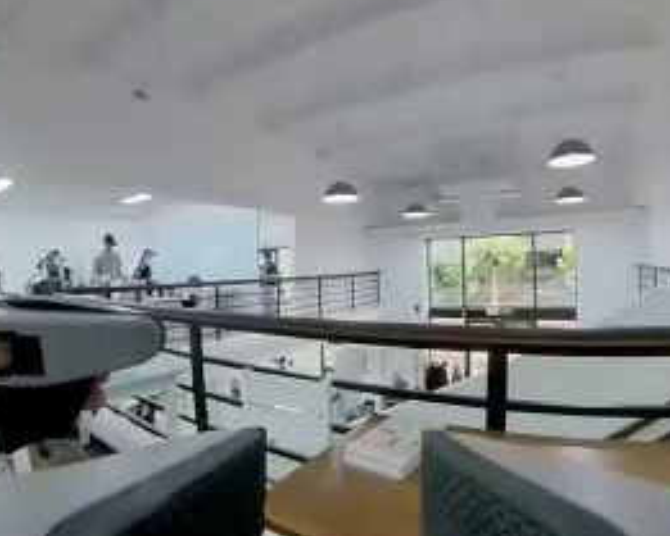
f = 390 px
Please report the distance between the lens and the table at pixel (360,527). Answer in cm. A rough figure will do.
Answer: Close to 68 cm.
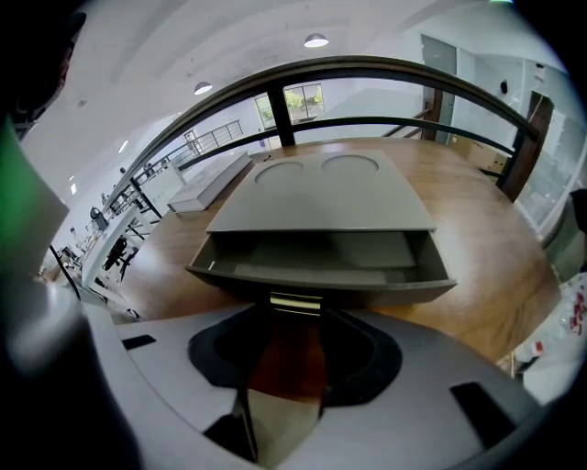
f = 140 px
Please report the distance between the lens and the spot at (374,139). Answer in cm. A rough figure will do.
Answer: Close to 37 cm.
